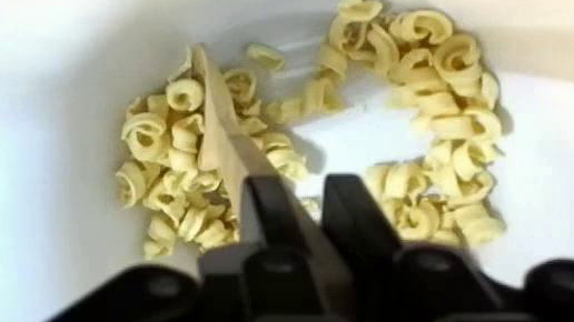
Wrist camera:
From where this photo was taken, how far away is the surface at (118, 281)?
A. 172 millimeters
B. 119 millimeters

B. 119 millimeters

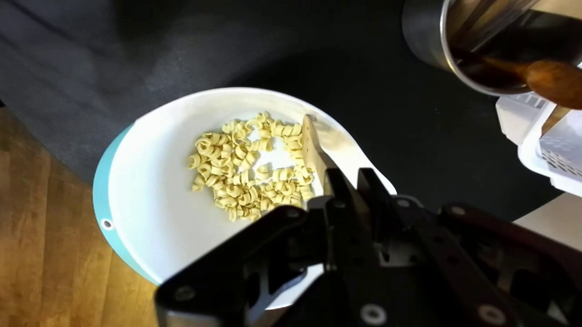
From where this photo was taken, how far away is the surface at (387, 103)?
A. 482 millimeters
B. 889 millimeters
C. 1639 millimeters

A. 482 millimeters

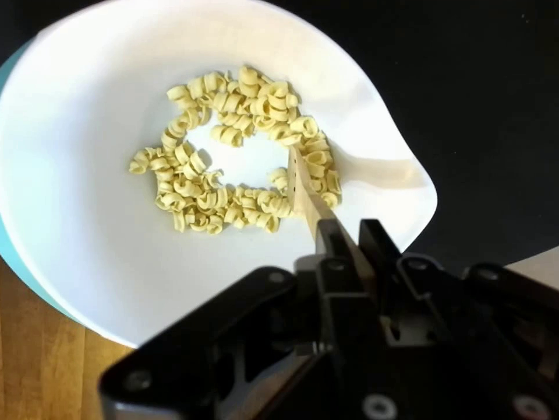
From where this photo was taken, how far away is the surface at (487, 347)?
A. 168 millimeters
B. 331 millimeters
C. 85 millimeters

C. 85 millimeters

